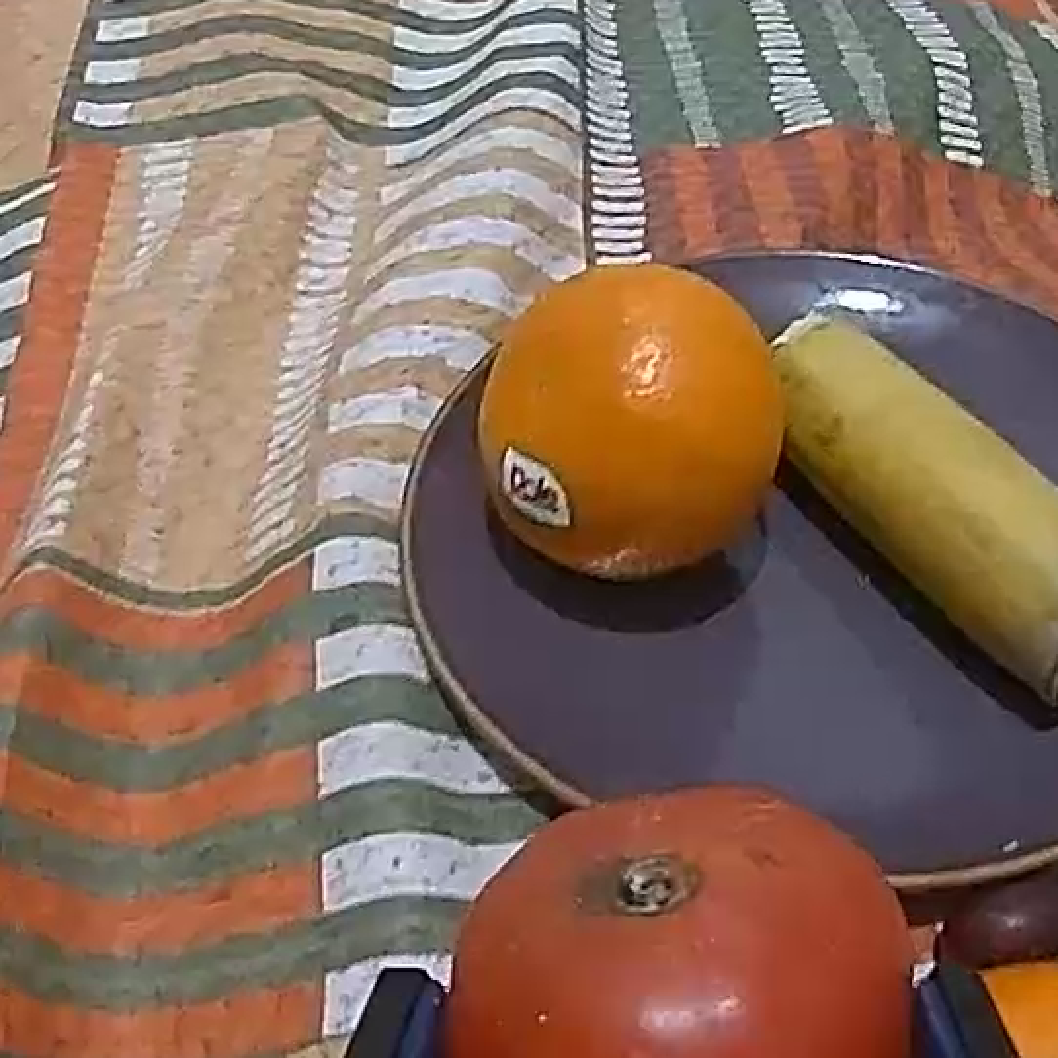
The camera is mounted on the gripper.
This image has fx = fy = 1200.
If you set the red tomato located at (678, 1016) next to the orange located at (635, 399) on a table, which would be smaller? Format: JSON

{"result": "red tomato"}

To end up at the red tomato located at (678, 1016), does the orange located at (635, 399) have to move farther from the camera or closer to it? Format: JSON

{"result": "closer"}

If the robot picked up the red tomato located at (678, 1016) and carried it over to the orange located at (635, 399), would it move up or down in the image? Format: JSON

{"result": "up"}

The red tomato located at (678, 1016) is the goal; which way does the dark purple plate located at (775, 662) move relative to the camera: farther or closer? Format: JSON

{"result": "closer"}

Image-space vertical direction needed to move the dark purple plate located at (775, 662) onto the orange located at (635, 399): up or down? Format: JSON

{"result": "up"}

